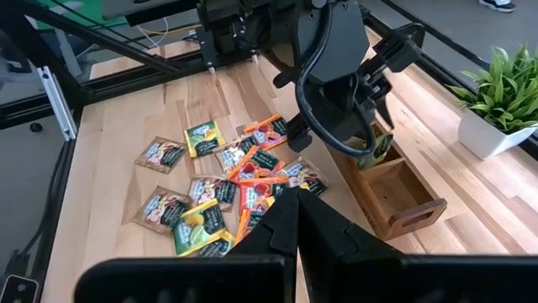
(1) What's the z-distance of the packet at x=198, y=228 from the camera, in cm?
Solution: about 38.8 cm
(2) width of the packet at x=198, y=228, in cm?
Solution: about 7.6 cm
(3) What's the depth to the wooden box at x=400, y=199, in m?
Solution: about 0.380 m
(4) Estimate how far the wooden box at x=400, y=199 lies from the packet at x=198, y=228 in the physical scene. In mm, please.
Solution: about 289 mm
